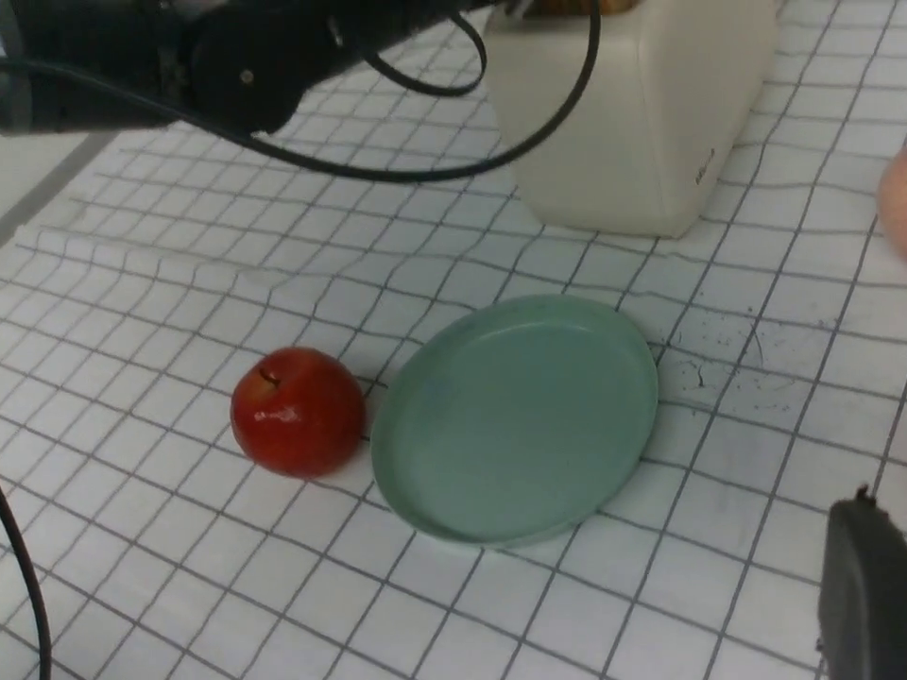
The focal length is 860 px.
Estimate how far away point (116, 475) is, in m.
0.625
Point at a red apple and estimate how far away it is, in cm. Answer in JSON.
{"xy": [296, 398], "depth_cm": 52.9}
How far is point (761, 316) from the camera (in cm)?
54.6
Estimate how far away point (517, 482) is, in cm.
51.2
